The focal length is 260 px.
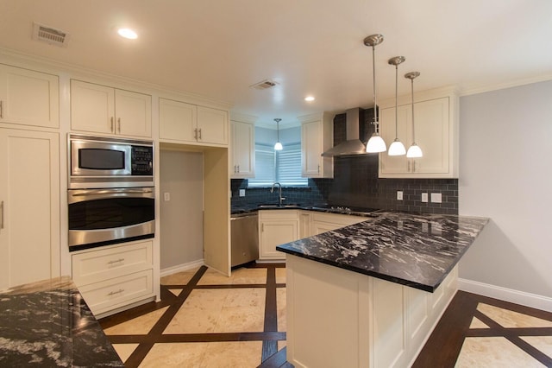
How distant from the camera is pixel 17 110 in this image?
2.14 metres

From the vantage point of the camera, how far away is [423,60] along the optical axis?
231 centimetres

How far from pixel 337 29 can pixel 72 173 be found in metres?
2.56

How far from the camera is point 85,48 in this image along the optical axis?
2.07 meters

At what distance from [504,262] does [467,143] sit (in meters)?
1.38

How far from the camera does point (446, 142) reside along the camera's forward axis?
299 centimetres

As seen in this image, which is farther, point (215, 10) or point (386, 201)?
point (386, 201)

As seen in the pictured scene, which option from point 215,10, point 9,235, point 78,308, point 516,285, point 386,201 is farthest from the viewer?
point 386,201

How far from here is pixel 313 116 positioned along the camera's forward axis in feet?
13.8

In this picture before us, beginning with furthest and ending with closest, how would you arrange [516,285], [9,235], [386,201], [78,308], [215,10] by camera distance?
[386,201] → [516,285] → [9,235] → [215,10] → [78,308]

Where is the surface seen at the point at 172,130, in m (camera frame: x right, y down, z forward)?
(-1.20, -0.62, 3.05)

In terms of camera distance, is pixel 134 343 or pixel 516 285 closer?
pixel 134 343

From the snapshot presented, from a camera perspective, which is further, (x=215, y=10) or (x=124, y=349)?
(x=124, y=349)

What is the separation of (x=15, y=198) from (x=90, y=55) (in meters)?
1.33

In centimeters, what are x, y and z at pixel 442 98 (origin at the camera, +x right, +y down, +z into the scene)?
(190, -97, 300)

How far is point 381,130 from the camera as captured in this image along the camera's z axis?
3.49 m

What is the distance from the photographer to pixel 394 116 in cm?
337

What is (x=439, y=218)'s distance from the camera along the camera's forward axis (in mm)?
2959

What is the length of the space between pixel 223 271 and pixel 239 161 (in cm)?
167

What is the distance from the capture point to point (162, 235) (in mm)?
3758

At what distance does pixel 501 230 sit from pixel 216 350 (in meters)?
3.20

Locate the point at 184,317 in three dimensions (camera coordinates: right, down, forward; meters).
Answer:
(-0.93, 1.35, 2.65)

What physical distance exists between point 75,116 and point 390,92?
3.35 m
